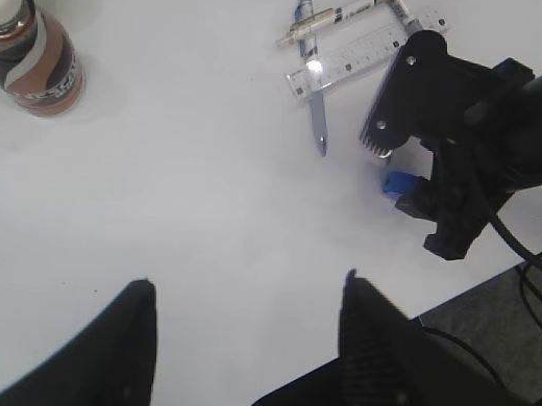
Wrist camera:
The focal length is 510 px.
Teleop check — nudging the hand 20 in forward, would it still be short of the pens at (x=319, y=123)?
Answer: no
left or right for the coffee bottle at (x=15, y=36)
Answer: Left for the coffee bottle at (x=15, y=36).
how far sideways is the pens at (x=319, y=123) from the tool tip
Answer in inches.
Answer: That's 2.5 in to the right.
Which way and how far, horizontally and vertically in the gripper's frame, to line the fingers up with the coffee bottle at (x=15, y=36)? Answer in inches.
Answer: You'd move 5.0 in to the left and 1.8 in up.
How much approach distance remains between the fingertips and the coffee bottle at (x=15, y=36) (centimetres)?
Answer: Around 18.9 cm forward.
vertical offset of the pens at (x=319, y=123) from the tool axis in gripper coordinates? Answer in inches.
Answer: The TCP, moving up or down in the end effector's frame to center on the pens at (x=319, y=123), needs to go 1.5 in down.
